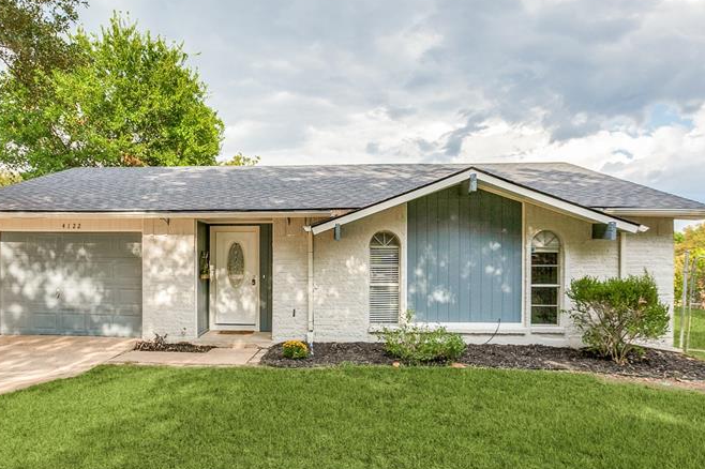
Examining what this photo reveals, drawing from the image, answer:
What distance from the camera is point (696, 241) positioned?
2325cm

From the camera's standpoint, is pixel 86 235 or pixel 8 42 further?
pixel 86 235

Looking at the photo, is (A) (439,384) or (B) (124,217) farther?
(B) (124,217)

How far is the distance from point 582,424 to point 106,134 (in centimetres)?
2503

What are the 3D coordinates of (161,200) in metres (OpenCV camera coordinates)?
(-4.26, -0.71, 9.06)

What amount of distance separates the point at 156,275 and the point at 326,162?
6.30 metres

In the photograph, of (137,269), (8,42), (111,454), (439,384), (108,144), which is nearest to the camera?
(111,454)

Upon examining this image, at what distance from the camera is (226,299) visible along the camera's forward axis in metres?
9.46

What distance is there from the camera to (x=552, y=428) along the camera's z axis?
4.60 m

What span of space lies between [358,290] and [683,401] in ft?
16.8

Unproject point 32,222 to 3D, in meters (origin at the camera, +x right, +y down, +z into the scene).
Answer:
(-7.10, -0.25, 8.76)

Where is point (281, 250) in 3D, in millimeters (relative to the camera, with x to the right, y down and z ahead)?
(-1530, 357, 8693)

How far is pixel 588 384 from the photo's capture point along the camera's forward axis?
6259mm

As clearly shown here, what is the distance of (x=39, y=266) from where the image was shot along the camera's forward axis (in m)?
8.81

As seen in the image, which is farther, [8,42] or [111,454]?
[8,42]

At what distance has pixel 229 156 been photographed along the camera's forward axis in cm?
3187

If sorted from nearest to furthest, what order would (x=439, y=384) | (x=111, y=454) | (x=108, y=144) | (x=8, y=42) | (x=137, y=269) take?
1. (x=111, y=454)
2. (x=439, y=384)
3. (x=8, y=42)
4. (x=137, y=269)
5. (x=108, y=144)

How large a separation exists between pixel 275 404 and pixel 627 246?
7.70 m

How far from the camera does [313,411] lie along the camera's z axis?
190 inches

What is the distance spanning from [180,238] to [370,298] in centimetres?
421

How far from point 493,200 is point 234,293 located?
19.4 ft

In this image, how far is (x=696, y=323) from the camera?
12.6 meters

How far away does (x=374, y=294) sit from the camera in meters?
8.70
